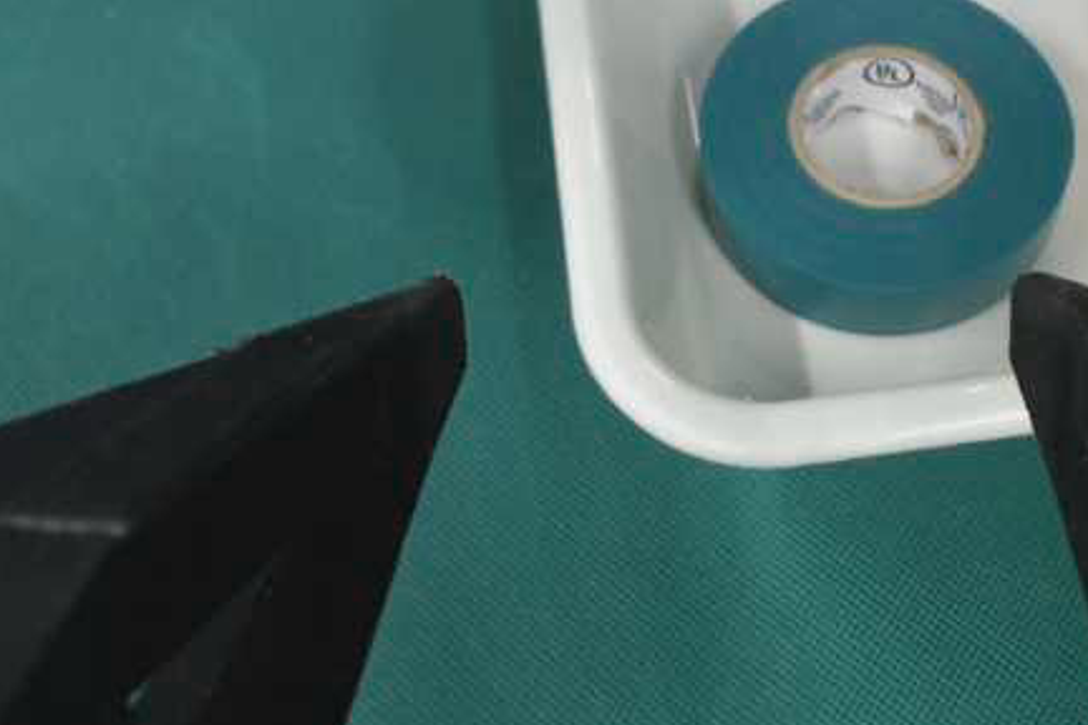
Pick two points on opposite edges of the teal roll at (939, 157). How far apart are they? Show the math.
Physical span ~ 7.0 cm
Endpoints: (701, 157), (1071, 157)
Apparent span = 1071 - 701 = 370 px
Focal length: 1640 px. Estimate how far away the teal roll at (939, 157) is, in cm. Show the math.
Depth = focal length * physical span / apparent span = 1640 * 7.0 / 370 = 31.0 cm
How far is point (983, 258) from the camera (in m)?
0.297
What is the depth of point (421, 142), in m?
0.333
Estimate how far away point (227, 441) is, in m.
0.104
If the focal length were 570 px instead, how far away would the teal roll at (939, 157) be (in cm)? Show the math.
Depth = focal length * physical span / apparent span = 570 * 7.0 / 370 = 10.8 cm
